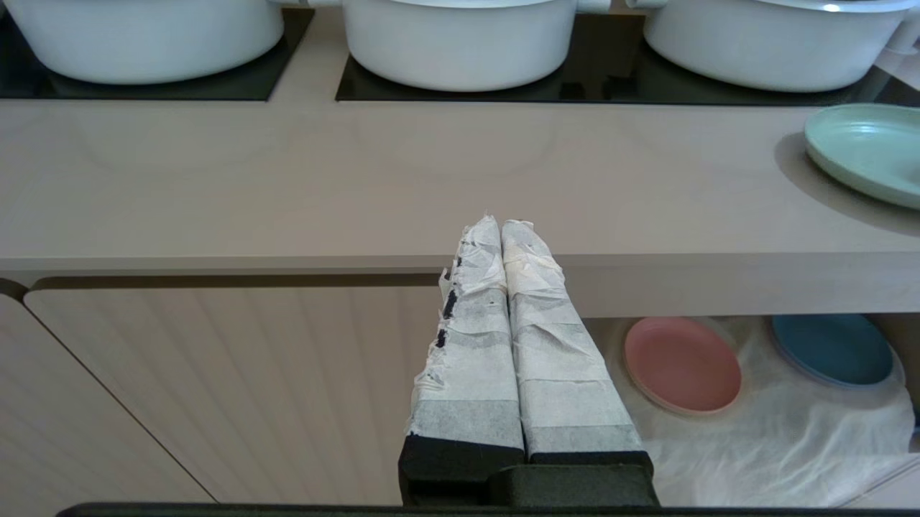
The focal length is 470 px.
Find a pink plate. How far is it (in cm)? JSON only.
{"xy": [681, 363], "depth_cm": 81.2}
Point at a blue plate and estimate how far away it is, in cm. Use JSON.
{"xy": [831, 343], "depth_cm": 83.1}
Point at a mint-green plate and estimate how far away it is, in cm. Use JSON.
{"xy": [860, 135], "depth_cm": 56.4}
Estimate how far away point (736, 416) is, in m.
0.753
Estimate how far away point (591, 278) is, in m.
0.428
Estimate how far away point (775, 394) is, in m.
0.777
